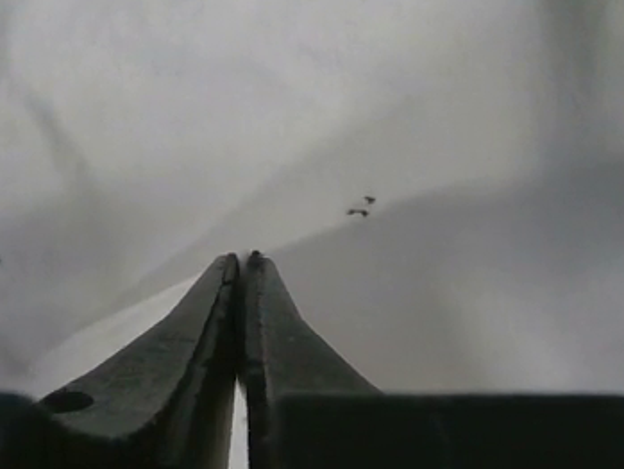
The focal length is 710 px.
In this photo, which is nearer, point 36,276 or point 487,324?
point 487,324

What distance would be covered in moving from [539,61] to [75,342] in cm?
17.7

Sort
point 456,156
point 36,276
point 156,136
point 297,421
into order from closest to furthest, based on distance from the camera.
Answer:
1. point 297,421
2. point 456,156
3. point 156,136
4. point 36,276

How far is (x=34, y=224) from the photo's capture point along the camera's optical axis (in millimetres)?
243

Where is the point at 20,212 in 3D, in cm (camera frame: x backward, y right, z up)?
(-24.4, -10.4, 0.8)

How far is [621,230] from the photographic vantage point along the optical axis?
0.20 m

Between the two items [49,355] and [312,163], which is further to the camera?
[49,355]

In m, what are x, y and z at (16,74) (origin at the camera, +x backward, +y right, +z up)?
(-0.235, -0.103, 0.056)

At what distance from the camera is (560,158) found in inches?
7.72

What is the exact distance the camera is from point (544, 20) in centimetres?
19.1

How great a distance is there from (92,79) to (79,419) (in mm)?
181

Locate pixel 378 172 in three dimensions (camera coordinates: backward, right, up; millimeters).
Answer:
(-210, 19, 18)

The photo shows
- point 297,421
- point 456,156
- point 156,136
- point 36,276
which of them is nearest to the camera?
point 297,421

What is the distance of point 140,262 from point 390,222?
0.09 meters

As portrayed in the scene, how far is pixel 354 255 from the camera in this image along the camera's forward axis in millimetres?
215

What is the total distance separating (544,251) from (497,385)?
0.137 ft

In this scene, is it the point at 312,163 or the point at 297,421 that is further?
the point at 312,163

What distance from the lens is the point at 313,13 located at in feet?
0.68

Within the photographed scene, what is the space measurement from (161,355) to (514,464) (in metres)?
0.07

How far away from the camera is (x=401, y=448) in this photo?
0.03m

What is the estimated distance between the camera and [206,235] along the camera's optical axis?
0.23 meters

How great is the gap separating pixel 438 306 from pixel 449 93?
6.2 cm

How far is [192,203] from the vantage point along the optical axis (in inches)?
8.91
